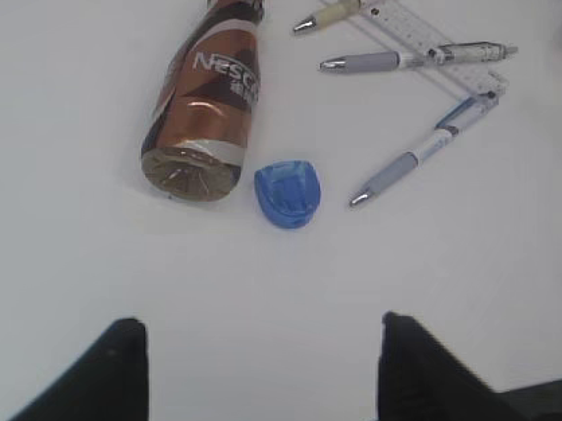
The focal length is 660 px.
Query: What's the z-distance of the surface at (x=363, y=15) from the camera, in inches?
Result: 18.8 in
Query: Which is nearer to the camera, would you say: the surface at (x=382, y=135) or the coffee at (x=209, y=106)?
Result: the coffee at (x=209, y=106)
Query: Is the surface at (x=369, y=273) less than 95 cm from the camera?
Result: yes
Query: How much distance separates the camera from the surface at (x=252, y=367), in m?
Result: 0.366 m
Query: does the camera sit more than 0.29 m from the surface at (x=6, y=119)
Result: yes
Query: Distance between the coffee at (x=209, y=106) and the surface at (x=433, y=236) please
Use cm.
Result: 16.4 cm
